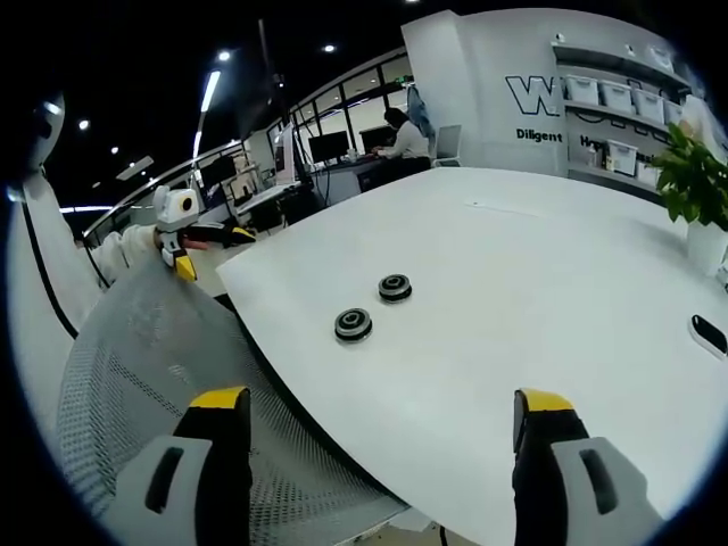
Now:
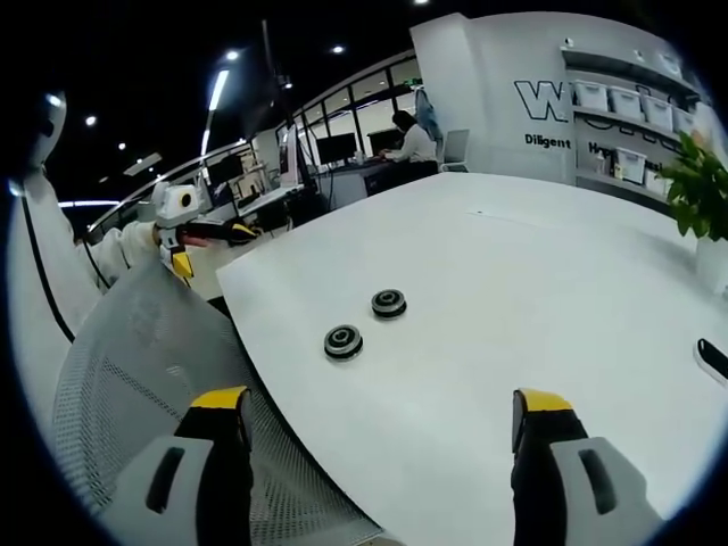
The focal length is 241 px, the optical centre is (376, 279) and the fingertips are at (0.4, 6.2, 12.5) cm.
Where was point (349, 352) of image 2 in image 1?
[360, 334]
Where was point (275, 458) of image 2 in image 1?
[286, 446]
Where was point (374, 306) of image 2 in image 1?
[381, 290]
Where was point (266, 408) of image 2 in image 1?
[275, 398]
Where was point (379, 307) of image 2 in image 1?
[385, 291]
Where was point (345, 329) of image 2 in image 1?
[355, 312]
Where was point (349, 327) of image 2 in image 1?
[359, 310]
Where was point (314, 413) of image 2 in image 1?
[327, 395]
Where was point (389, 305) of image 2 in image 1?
[395, 288]
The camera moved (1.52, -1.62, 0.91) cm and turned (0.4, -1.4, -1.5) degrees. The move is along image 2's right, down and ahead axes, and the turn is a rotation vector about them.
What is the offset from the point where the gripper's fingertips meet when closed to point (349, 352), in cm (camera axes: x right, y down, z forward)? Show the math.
In image 1: (360, 334)
Lens distortion: small
Corrected for the turn = (360, 334) rotated by (-0.4, 1.4, 1.5) degrees = (364, 335)
Parallax in y = 335 - 352 = -17 px
Pixels from centre = 335 - 279 = 56 px
Depth = (focal length × move down - pixels from centre × move ahead) / parallax = (241 × (-1.62) - 56 × 0.91) / (-17) = (-390.42 - 50.96) / (-17) = -441.38 / (-17) = 26.0 cm
Right of the camera ≈ -3.0 cm
Down from the camera ≈ 8.2 cm
Offset = (right, down, depth) - fingertips = (-3.0, 8.2, 26.0) - (0.4, 6.2, 12.5) = (-3.4, 2.0, 13.5) cm
Between the fingers? no
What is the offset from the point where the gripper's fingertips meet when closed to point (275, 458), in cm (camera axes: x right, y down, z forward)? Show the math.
In image 1: (286, 446)
Lens distortion: too large to triangulate
Depth by eye ≈ 15.8 cm
Right of the camera ≈ -9.1 cm
Down from the camera ≈ 16.2 cm
Offset = (right, down, depth) - fingertips = (-9.1, 16.2, 15.8) - (0.4, 6.2, 12.5) = (-9.5, 10.0, 3.3) cm
Between the fingers? no
